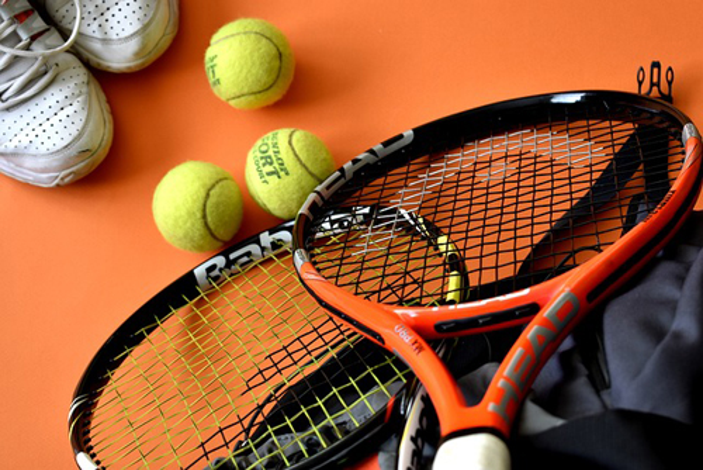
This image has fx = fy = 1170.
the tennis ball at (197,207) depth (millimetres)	844
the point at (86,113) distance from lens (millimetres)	918
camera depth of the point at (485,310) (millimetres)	654
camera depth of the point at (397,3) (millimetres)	930
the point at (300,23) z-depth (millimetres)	955
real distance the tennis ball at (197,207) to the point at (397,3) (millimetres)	236
